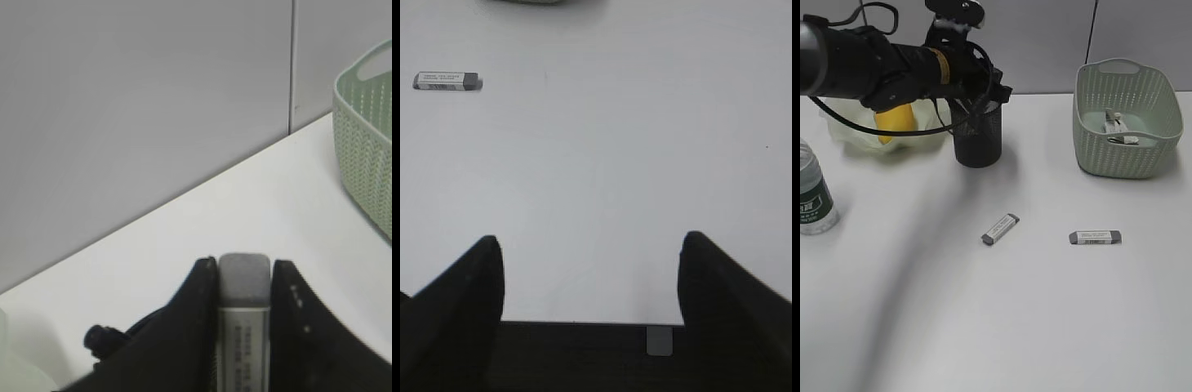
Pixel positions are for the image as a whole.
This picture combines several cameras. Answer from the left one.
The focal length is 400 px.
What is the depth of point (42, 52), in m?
0.218
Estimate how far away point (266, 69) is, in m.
0.327
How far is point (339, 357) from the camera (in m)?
0.070
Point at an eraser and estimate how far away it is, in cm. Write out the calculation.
Pixel: (243, 314)
Endpoints: (218, 322), (268, 323)
Apparent size = √((268 - 218)² + (323 - 322)²) = 50 px
Real size ≈ 1.3 cm
Depth = focal length · real size / apparent size = 400 · 1.3 / 50 = 10.4 cm
